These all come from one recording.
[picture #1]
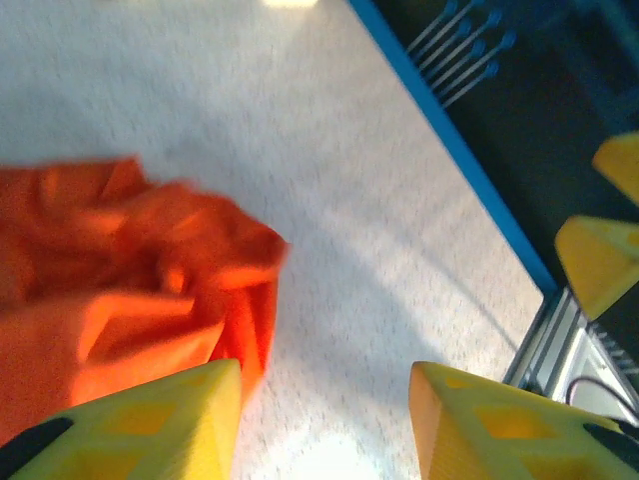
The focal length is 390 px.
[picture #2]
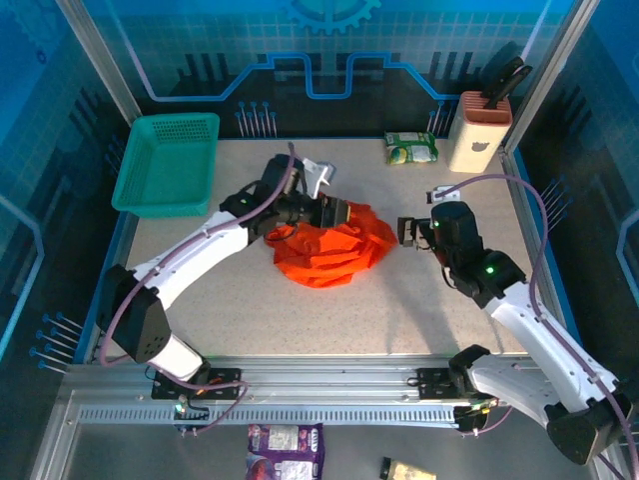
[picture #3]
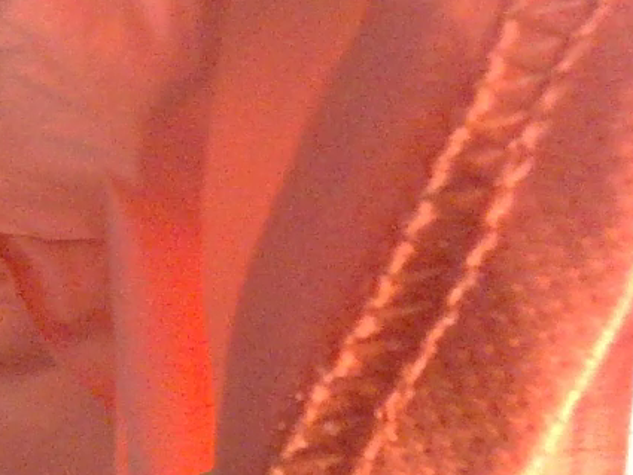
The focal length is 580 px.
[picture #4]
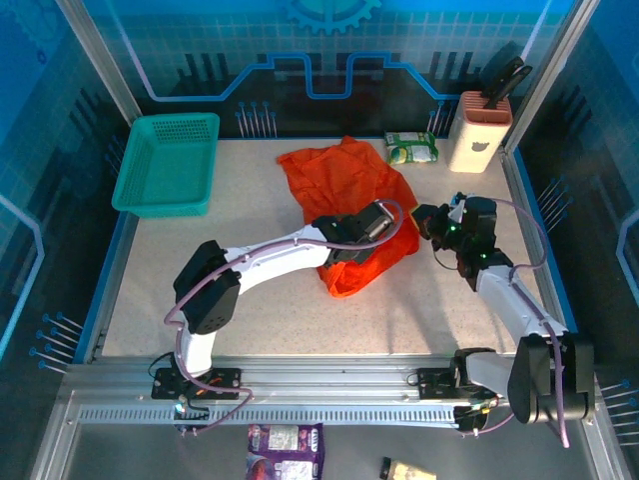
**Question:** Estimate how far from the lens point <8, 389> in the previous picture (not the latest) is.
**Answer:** Its depth is about 9.1 inches.

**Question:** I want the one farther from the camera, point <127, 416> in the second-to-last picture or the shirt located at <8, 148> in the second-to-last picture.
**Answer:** My answer is the shirt located at <8, 148> in the second-to-last picture.

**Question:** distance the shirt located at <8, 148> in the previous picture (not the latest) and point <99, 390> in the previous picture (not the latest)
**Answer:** About 4.3 inches apart.

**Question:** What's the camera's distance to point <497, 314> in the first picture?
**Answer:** The depth is 20.7 inches.

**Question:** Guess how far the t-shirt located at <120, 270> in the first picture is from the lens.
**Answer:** 10.6 inches from the camera.

